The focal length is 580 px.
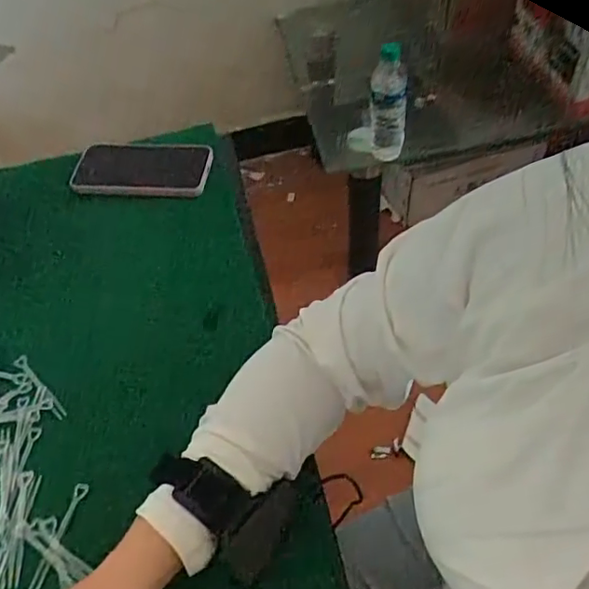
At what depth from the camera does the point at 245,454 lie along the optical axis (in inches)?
16.45

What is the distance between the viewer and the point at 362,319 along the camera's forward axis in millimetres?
428

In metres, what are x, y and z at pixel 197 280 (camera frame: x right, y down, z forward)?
(-0.126, -0.017, 0.750)

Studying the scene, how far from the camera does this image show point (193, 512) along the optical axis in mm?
398

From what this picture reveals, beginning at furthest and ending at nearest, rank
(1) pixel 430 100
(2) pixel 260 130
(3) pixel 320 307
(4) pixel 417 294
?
(2) pixel 260 130
(1) pixel 430 100
(3) pixel 320 307
(4) pixel 417 294

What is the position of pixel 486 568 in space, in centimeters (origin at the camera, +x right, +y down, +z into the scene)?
(9.8, 14.0, 29.7)

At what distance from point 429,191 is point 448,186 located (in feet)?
0.176

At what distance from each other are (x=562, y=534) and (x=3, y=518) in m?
0.403

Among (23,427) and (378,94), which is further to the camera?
(378,94)

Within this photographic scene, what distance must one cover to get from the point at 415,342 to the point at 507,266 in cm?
8.9

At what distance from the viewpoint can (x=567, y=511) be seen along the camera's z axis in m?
0.264

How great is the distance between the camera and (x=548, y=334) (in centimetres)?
27.7

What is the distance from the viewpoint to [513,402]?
0.958 feet

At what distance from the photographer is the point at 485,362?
30.9 cm

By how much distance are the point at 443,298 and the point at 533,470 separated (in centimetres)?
10.5

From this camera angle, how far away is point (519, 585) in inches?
11.07

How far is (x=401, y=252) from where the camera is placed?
1.295ft

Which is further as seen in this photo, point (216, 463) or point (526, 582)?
point (216, 463)

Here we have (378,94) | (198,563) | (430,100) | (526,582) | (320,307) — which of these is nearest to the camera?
(526,582)

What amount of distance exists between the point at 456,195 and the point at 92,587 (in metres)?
1.350

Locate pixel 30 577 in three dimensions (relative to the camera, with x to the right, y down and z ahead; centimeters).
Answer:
(-19.3, 20.6, 42.5)

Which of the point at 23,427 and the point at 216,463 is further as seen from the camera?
the point at 23,427

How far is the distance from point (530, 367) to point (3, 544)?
401 millimetres
